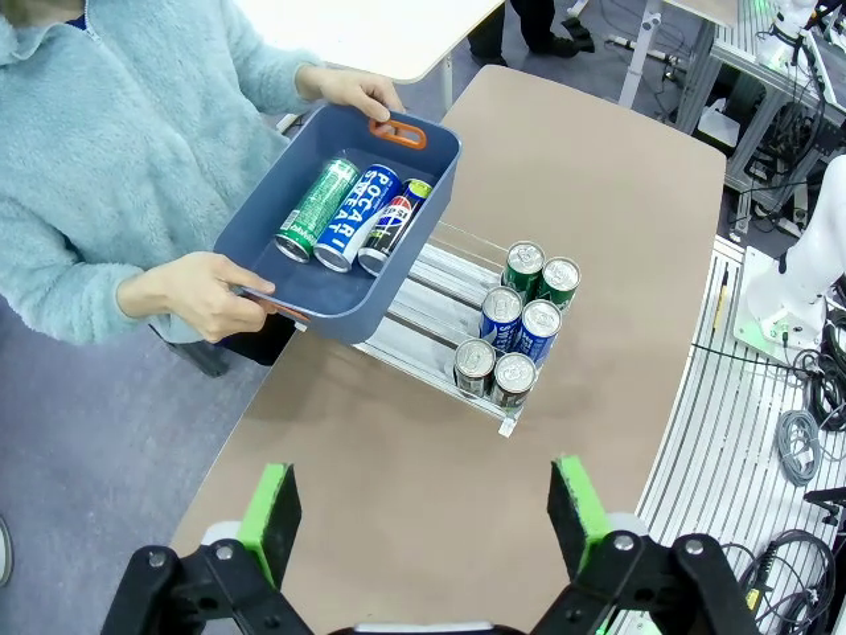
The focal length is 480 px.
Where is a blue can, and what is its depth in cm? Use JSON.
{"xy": [345, 234], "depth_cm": 56.2}
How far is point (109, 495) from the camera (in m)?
1.501
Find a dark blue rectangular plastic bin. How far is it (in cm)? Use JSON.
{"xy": [345, 291], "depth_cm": 58.5}
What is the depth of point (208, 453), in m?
1.568
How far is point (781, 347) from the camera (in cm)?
80.1
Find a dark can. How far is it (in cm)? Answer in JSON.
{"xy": [394, 218], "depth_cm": 56.4}
